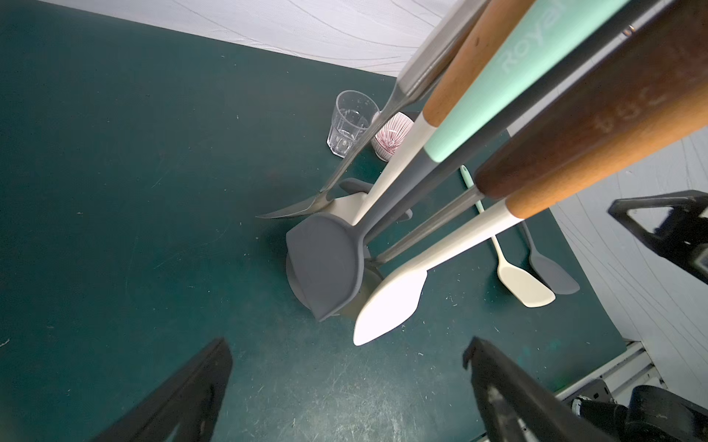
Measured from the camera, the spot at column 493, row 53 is 3.7 inches away.
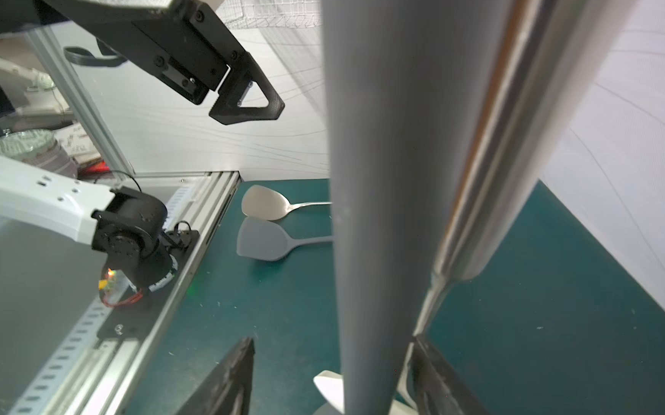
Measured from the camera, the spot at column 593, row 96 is 19.2 inches away.
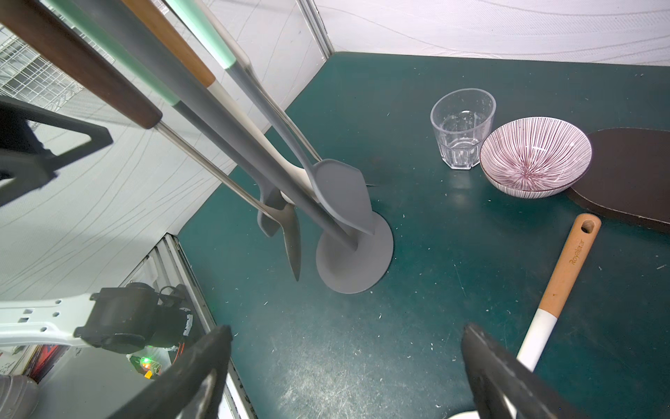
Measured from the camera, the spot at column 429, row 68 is 22.1 inches away.
